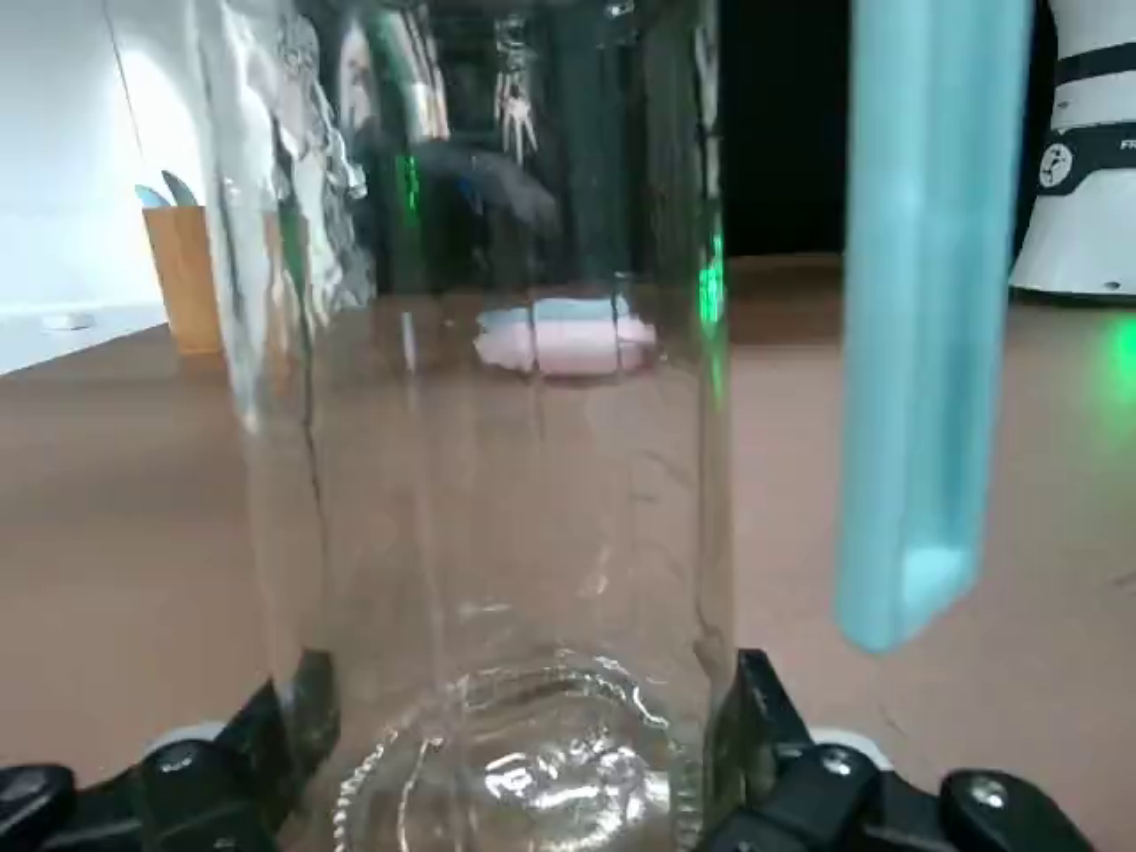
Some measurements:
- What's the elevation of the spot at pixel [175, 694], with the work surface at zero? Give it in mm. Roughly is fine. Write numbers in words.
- zero millimetres
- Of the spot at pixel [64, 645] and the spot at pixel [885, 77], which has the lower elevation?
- the spot at pixel [64, 645]
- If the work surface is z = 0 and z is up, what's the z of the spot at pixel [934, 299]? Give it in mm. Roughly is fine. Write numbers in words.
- one hundred three millimetres
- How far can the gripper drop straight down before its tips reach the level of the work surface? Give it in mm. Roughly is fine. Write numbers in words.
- eighteen millimetres
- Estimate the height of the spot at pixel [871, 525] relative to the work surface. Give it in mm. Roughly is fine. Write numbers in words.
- seventy-three millimetres
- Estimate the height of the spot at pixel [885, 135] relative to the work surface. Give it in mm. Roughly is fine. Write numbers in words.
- one hundred twenty-one millimetres
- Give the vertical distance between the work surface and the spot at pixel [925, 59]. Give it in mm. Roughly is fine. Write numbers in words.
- one hundred twenty-nine millimetres
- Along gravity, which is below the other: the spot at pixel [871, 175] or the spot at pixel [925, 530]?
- the spot at pixel [925, 530]
